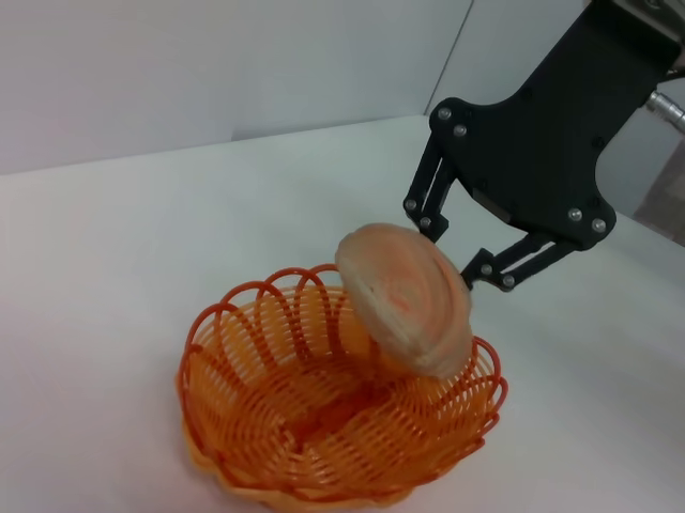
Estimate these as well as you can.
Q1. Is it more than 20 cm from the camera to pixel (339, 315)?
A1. Yes.

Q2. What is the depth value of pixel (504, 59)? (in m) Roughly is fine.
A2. Its depth is about 0.80 m.

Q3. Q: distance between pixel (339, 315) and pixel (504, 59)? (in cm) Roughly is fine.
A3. approx 57 cm

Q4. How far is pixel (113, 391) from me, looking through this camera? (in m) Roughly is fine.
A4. I'd estimate 0.30 m.

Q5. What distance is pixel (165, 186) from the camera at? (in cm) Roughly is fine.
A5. Around 48 cm.

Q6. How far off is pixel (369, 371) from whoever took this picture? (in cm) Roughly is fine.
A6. Estimated at 35 cm.

